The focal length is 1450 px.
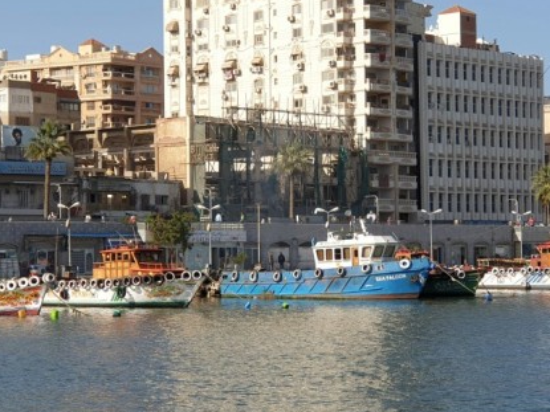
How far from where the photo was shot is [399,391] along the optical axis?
48.1 m

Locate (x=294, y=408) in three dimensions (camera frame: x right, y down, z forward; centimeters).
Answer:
(60, 614, 4408)

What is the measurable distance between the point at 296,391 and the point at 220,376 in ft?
16.8

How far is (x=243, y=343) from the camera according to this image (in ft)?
216

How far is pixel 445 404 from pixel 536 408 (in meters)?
2.82

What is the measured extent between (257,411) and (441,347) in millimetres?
20976

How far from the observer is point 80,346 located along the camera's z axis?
65.4 m

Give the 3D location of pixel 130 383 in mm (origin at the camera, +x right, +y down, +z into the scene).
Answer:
(-5038, 6199, 50912)

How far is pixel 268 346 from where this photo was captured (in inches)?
2536

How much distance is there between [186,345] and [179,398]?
18.4 m

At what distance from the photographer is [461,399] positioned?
1819 inches

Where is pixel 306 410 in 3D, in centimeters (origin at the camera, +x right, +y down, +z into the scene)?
(96, 614, 4383)

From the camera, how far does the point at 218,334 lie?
71323mm

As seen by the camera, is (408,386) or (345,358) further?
(345,358)

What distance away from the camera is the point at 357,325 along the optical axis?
76.6 m

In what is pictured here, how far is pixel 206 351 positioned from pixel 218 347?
198cm

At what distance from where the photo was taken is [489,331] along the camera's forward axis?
72257 mm

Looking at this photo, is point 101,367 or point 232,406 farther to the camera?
point 101,367

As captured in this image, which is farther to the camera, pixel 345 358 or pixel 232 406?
pixel 345 358

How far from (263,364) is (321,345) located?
29.1 ft

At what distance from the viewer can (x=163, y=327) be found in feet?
249
